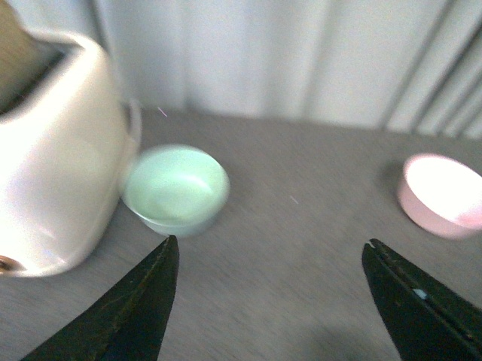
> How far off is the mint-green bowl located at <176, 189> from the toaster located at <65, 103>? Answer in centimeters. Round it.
about 18 centimeters
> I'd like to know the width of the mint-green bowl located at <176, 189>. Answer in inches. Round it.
about 5 inches
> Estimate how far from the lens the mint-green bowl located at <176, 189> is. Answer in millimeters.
about 412 millimeters
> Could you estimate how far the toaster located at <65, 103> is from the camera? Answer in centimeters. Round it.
about 27 centimeters
